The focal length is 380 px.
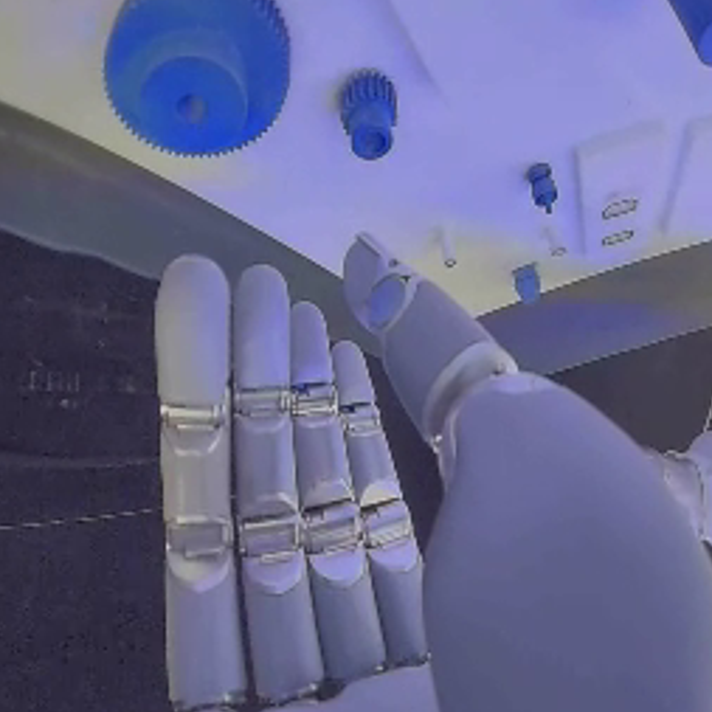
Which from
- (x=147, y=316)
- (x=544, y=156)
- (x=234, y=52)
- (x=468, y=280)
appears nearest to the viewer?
(x=234, y=52)

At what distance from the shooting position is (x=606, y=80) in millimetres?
125

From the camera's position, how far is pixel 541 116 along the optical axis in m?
0.150

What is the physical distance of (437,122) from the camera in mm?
157

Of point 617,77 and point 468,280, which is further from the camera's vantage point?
point 468,280

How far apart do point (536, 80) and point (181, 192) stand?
164mm

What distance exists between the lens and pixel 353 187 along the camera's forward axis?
19.1 centimetres

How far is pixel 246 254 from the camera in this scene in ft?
0.769

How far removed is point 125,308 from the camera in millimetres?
670

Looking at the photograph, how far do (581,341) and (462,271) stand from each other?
327 millimetres

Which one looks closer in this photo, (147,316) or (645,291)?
(645,291)

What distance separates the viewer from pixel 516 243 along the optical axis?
24.9 cm

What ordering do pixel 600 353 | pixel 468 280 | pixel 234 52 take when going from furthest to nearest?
pixel 600 353 → pixel 468 280 → pixel 234 52

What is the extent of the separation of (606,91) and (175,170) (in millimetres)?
191

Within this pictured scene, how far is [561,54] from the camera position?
0.381ft

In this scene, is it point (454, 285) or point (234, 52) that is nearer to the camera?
point (234, 52)

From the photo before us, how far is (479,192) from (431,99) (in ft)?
0.221

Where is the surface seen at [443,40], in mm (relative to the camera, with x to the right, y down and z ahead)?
(23, -85, 110)

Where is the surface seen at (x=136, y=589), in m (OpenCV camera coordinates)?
(-0.399, 0.296, 0.562)

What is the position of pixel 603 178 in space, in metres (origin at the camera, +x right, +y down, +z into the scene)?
(0.132, -0.087, 0.176)

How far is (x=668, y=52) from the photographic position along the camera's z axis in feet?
0.344

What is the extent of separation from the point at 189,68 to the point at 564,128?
0.157 meters

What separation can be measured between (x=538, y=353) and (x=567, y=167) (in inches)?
14.60
